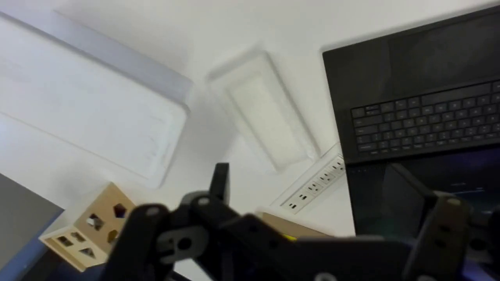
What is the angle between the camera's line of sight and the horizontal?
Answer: 54 degrees
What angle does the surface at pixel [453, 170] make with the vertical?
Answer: 21 degrees
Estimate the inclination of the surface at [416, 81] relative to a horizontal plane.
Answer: 2 degrees
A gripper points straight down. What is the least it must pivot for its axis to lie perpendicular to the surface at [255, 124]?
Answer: 1 degree
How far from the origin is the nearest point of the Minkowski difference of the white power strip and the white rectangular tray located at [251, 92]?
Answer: 3.4 cm
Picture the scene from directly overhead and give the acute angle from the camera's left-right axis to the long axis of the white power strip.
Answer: 58 degrees
